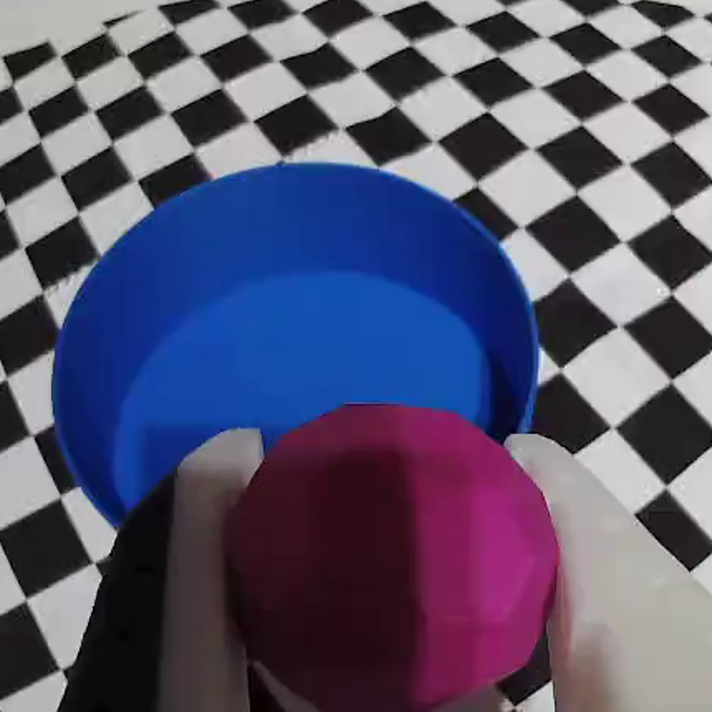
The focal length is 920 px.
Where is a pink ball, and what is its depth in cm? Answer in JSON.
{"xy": [391, 547], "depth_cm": 8.4}
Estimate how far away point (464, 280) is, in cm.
22.1
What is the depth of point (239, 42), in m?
0.306
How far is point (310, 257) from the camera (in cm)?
24.1
